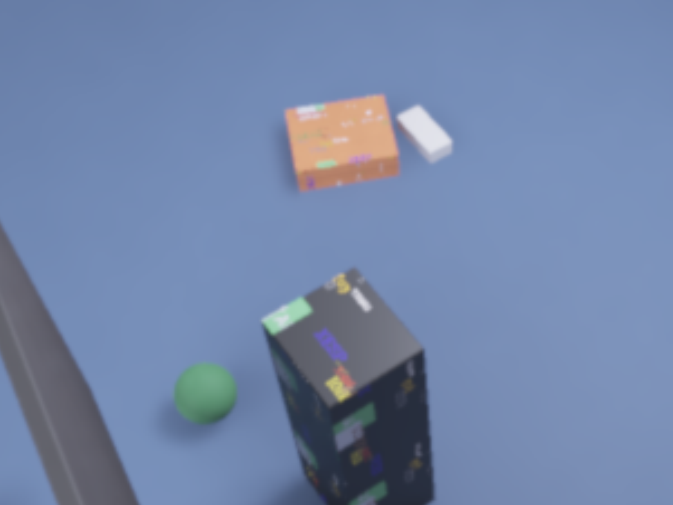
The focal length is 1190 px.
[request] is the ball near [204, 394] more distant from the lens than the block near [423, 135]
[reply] no
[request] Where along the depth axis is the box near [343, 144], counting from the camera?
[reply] Roughly 1042 millimetres.
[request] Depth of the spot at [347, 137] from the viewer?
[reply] Maybe 1046 millimetres.
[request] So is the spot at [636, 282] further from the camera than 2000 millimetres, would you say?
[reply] no
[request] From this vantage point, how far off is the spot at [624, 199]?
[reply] Its depth is about 1014 millimetres.
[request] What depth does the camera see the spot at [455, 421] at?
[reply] Its depth is about 903 millimetres.
